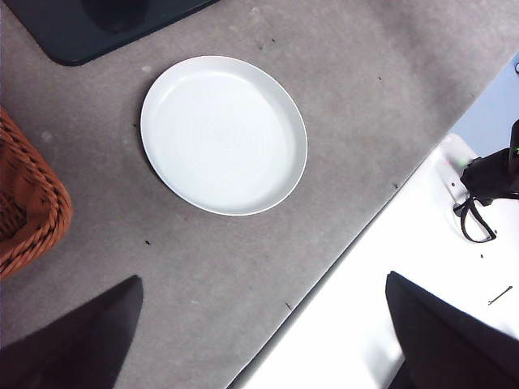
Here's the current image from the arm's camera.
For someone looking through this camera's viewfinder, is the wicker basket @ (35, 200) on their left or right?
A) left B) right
A) left
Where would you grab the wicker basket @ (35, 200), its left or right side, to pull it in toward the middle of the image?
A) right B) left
A) right
